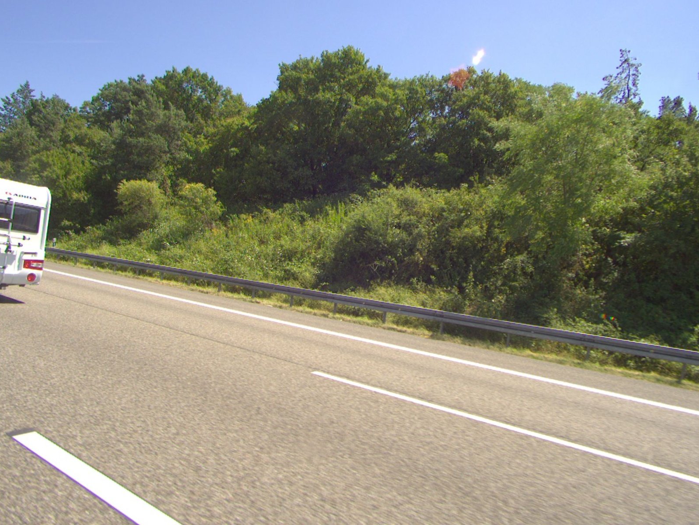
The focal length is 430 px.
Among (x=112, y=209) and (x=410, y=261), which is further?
(x=112, y=209)

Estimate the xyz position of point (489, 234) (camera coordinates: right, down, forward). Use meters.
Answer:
(5.84, -1.10, 18.00)

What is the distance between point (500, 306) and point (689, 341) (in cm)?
543

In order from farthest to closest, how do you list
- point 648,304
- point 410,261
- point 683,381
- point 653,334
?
point 410,261 > point 648,304 > point 653,334 > point 683,381

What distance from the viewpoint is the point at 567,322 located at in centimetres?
1423

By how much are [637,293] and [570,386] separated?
28.2 feet

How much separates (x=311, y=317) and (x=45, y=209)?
7.75 meters

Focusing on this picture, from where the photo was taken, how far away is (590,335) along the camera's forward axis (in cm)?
1325

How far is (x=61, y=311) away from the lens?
8.91 m

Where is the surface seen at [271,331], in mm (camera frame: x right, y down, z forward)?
(-1803, 1527, 9842)

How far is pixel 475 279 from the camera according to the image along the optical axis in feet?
56.9

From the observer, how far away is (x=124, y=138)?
34.4 m

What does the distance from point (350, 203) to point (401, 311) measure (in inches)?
532

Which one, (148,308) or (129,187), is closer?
(148,308)

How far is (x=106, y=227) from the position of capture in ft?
103

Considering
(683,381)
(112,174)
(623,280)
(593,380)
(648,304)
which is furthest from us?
(112,174)

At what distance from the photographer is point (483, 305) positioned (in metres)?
15.0

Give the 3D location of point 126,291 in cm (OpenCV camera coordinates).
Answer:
(-762, 94, 1467)

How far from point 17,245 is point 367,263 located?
1434cm

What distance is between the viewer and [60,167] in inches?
1369

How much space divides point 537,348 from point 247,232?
18.5 meters

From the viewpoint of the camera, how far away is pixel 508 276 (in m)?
17.2

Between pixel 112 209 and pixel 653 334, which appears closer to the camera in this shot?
pixel 653 334
